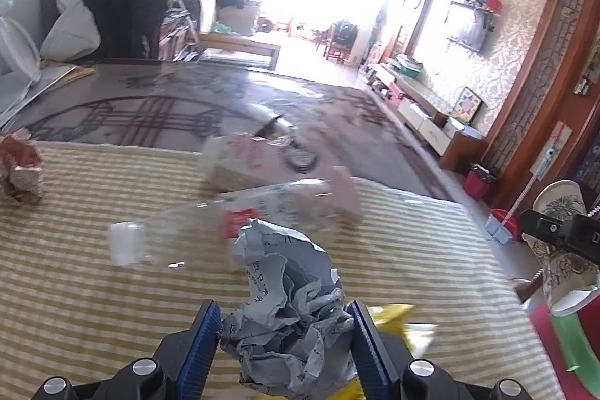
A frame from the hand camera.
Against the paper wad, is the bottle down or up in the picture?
up

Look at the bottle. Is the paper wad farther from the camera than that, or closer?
closer

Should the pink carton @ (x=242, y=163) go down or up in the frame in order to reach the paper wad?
down

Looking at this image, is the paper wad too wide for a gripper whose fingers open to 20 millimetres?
yes

